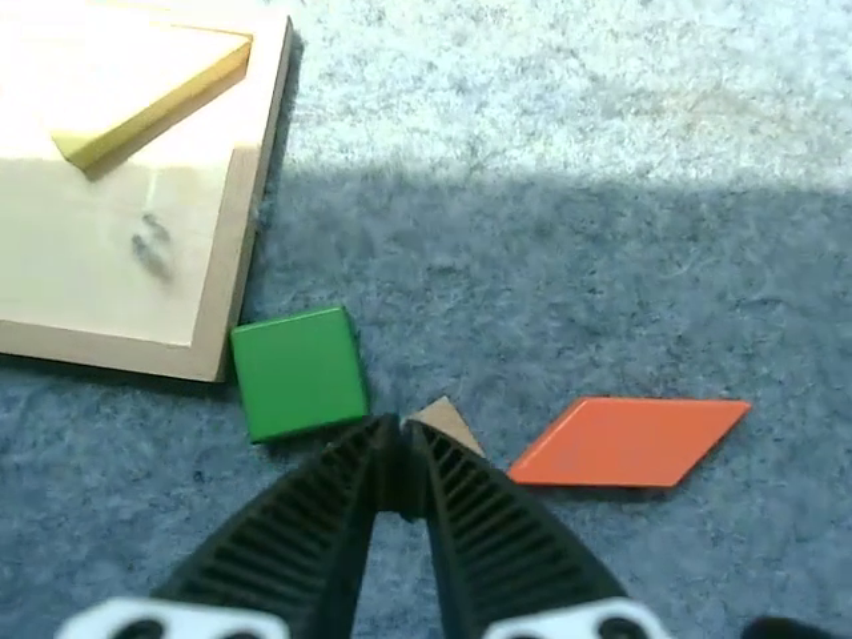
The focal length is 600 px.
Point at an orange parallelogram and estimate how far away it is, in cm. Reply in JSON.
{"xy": [626, 443], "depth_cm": 17.1}
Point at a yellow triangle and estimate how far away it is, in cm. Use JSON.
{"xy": [153, 87], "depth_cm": 19.2}
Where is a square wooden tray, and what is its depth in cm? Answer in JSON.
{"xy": [246, 226], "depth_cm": 18.2}
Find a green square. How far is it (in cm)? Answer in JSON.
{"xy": [300, 374], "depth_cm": 17.5}
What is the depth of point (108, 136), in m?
0.187
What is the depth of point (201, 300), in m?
0.179
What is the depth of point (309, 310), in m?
0.178
